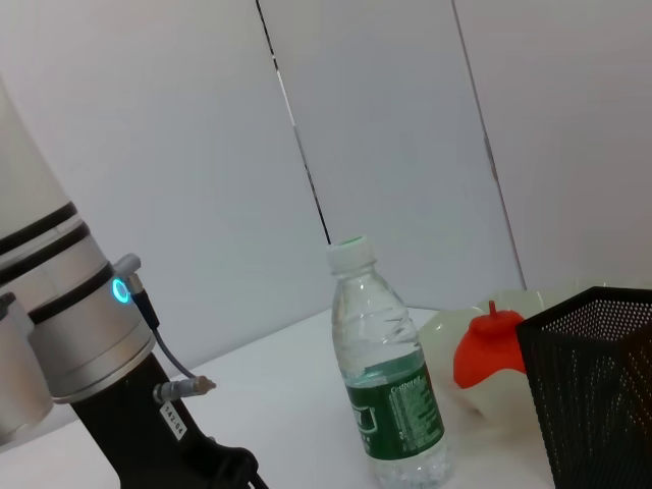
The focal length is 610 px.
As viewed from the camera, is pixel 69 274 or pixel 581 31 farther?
pixel 581 31

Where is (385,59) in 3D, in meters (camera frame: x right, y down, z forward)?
(0.064, -0.228, 0.757)

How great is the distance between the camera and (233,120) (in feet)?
3.10

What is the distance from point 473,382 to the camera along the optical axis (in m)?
0.50

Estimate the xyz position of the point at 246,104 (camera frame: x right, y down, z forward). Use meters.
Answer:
(-0.134, -0.218, 0.954)

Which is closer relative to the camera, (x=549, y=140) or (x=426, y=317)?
(x=549, y=140)

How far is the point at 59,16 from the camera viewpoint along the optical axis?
2.737ft

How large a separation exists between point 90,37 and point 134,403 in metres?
0.68

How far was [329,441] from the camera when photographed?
54.0cm

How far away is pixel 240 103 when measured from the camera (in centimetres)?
95.1

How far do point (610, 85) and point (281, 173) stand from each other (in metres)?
0.56

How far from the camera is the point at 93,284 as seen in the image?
1.038ft

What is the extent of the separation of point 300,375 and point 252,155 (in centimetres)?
38.1

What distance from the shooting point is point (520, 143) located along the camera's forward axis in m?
0.62

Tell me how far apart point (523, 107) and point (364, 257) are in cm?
28.9

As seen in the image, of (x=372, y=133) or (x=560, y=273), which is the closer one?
(x=560, y=273)

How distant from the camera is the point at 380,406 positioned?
415 millimetres

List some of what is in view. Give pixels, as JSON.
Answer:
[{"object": "clear plastic water bottle", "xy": [387, 376]}]
